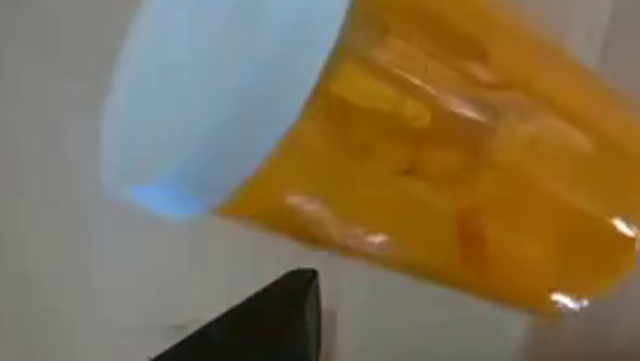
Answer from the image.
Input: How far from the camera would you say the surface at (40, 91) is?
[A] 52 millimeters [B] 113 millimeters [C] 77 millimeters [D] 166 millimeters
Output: B
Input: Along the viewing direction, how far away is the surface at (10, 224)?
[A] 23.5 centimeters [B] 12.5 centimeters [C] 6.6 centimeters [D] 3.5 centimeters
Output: B
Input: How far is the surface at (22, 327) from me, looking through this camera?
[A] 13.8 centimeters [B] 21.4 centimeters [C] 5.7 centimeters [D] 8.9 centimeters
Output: A
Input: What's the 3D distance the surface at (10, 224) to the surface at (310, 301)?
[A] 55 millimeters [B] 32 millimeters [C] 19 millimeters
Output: A
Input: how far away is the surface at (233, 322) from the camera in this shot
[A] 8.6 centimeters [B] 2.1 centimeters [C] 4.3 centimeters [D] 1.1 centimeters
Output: A
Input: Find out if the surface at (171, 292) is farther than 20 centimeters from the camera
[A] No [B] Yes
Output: A
